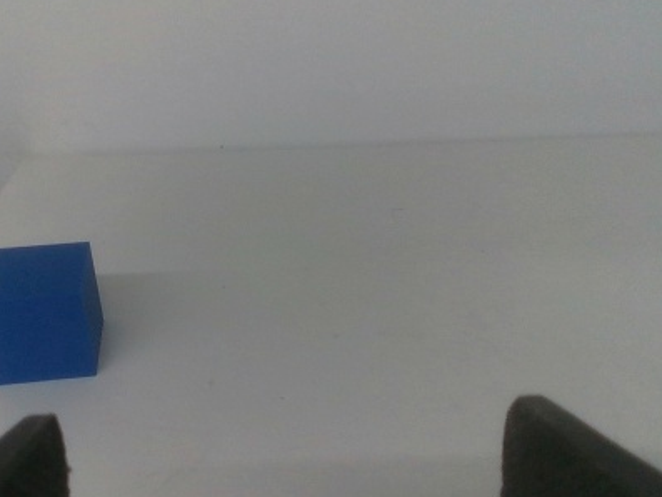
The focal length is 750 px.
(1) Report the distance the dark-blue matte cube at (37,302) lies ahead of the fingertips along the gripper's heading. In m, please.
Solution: 0.232
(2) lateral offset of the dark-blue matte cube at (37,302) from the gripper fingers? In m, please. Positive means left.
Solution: 0.113
